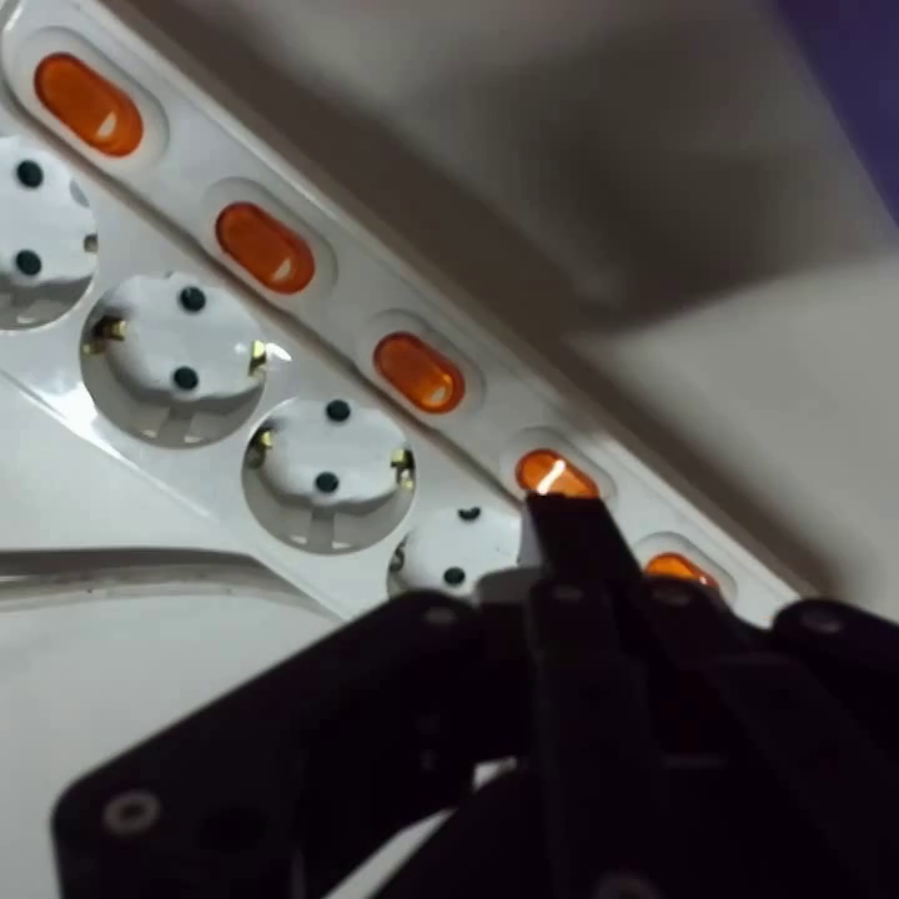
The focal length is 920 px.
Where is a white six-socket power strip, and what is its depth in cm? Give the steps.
Pixel: (3, 157)
Opposite edges: (102, 448), (294, 158)
Span in pixels = √((294 - 102)² + (448 - 158)²) = 348 px
True span ≈ 7.5 cm
Distance = focal length × true span / span in pixels = 920 × 7.5 / 348 = 19.8 cm
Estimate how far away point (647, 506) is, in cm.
21.6
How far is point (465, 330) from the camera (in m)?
0.20
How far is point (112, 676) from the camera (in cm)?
27.3
